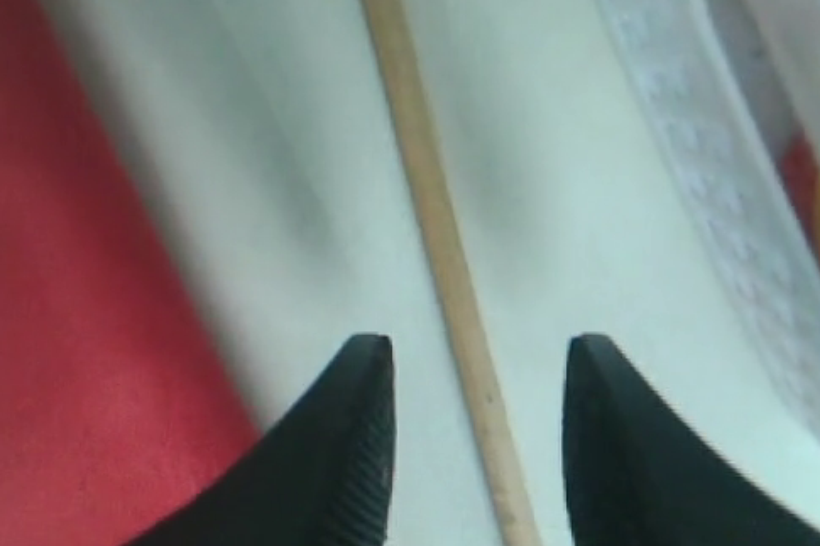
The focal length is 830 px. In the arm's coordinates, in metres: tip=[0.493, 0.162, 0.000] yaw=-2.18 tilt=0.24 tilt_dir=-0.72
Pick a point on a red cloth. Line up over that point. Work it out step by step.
Red cloth: pixel (92, 411)
Where the gripper would land: (481, 349)
Gap right in the image ≈ -0.060 m
Gap up in the image ≈ -0.007 m
Image right, in the arm's axes = (cos(yaw), sin(yaw)) = (cos(-2.18), sin(-2.18)) = (-0.572, -0.820)
Image up, in the arm's axes = (-sin(yaw), cos(yaw)) = (0.820, -0.572)
Move = gap right × image right + gap up × image up = -0.060 × (-0.572, -0.820) + (-0.007) × (0.820, -0.572) = (0.029, 0.053) m
New position = tip + move = (0.493, 0.162) + (0.029, 0.053) = (0.522, 0.215) m
Distance to move = √(0.029² + 0.053²) = 0.060 m
Already lined up (within 0.02 m)? 0.060 ≥ 0.02, so no
